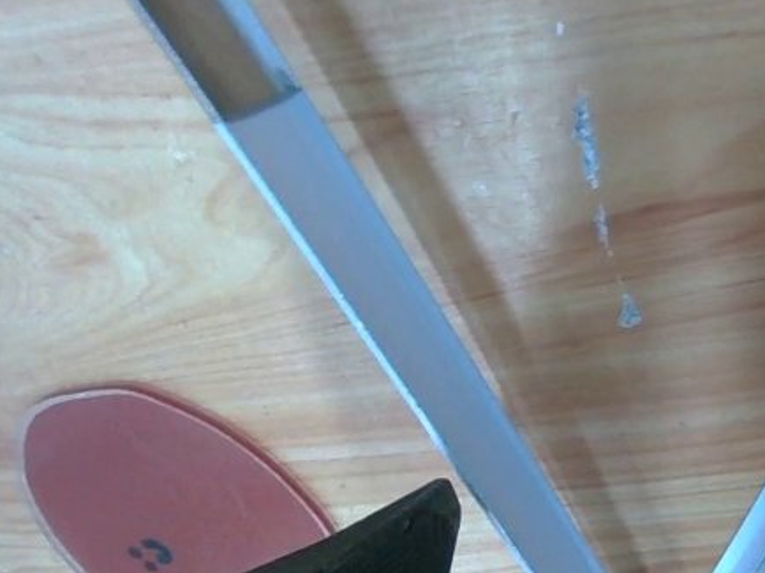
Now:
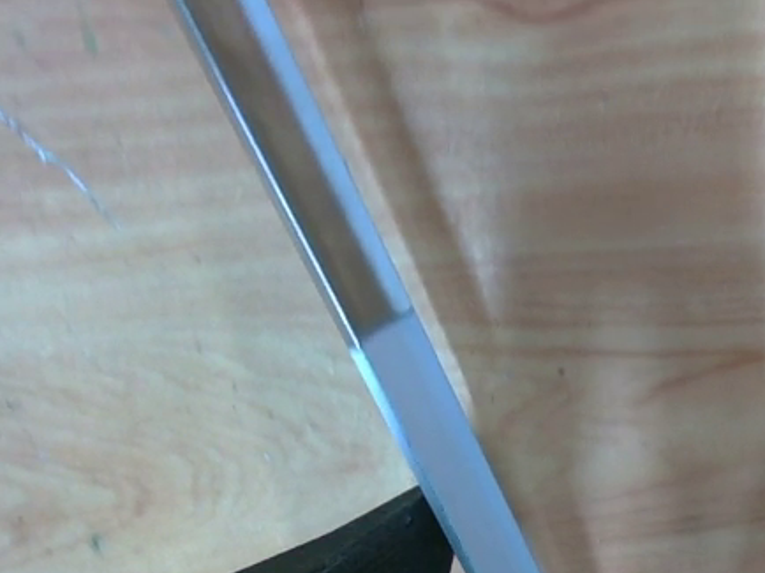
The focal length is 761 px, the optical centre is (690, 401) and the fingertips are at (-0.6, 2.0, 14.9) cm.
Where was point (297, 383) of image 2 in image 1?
[5, 173]
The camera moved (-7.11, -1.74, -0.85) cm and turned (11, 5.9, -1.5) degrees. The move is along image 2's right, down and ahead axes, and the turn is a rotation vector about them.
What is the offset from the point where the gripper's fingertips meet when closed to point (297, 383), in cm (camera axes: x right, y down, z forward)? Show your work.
In image 1: (5, 173)
Lens distortion: small
With the camera's turn undone = (5, 173) rotated by (-11, -5.9, 1.5) degrees = (-112, 290)
Shift in x = -112 - 297 = -409 px
Pixels from centre = -112 - 690 = -802 px
Depth = (focal length * move right - pixels from centre * move ahead) / shift = (761 * (-7.11) - (-802) * (-0.85)) / (-409) = (-5410.71 - 681.7) / (-409) = -6092.41 / (-409) = 14.9 cm
Right of the camera = (x - centre x) * depth / focal length = (297 - 690) * 14.9 / 761 = -7.7 cm
Down from the camera = (y - centre y) * depth / focal length = (383 - 401) * 14.9 / 761 = -0.4 cm
From the fingertips = (right, down, depth) - fingertips = (-7.7, -0.4, 14.9) - (-0.6, 2.0, 14.9) = (-7.1, -2.4, 0.0) cm
Between the fingers? no
